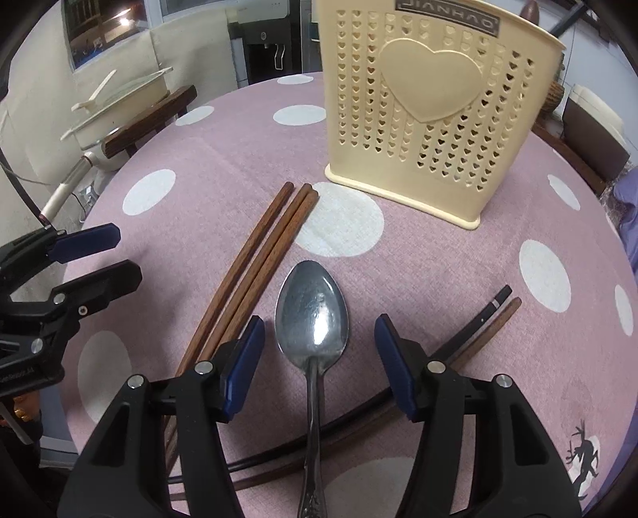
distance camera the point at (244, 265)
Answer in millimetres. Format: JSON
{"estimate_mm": 148}
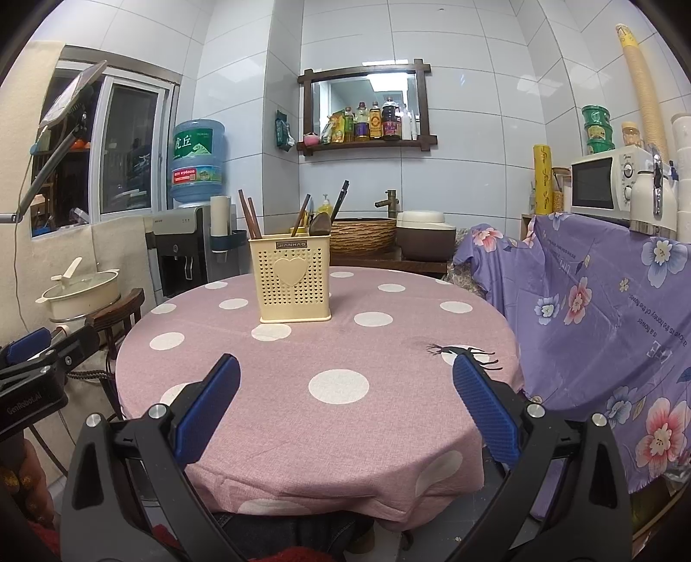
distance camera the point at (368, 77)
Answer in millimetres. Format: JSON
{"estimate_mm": 1204}
